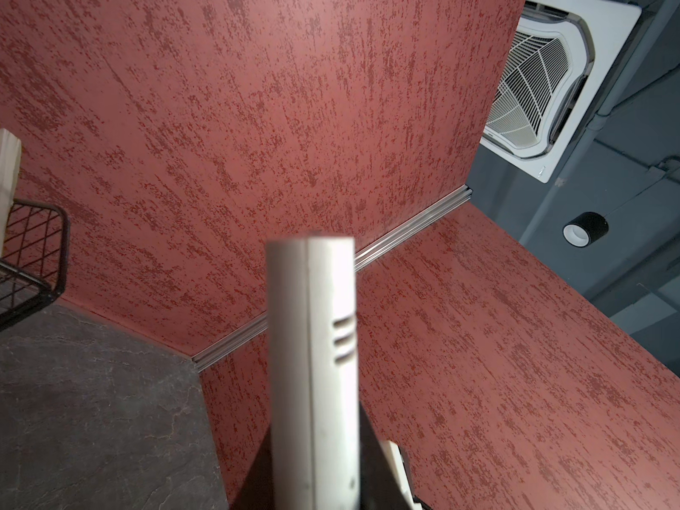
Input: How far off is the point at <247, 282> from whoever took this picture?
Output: roughly 683 mm
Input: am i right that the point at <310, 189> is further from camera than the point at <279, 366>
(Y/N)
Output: Y
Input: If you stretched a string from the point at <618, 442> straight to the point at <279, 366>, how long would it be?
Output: roughly 858 mm
